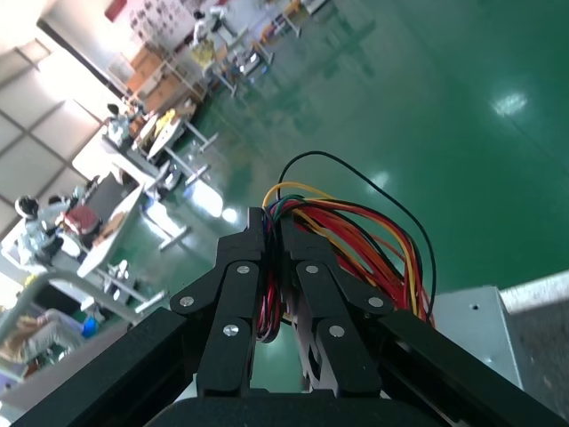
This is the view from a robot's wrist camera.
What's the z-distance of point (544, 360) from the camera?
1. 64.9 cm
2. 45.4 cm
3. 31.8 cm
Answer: 2.
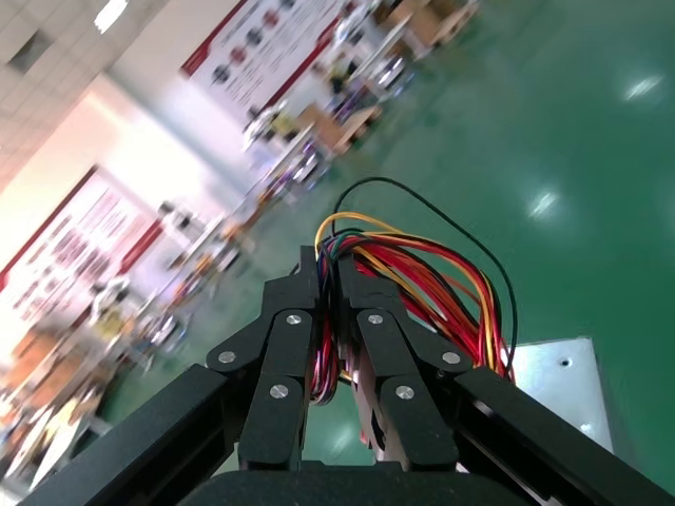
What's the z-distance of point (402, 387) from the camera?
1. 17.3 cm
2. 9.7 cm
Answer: 2.
